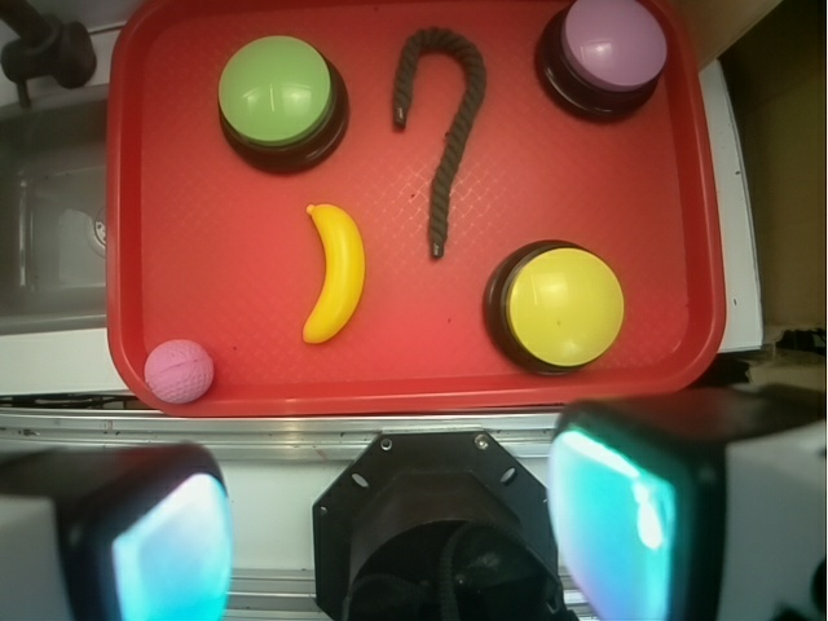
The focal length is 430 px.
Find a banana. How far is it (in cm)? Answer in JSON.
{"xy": [334, 272], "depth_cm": 26.4}
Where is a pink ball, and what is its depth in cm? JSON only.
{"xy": [179, 370], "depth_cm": 25.2}
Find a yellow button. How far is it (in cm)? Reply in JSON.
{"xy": [563, 307], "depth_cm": 24.9}
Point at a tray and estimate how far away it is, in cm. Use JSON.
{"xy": [131, 194], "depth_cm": 27.5}
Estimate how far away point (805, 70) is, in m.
0.25
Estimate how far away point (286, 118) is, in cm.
25.4
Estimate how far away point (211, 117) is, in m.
0.28
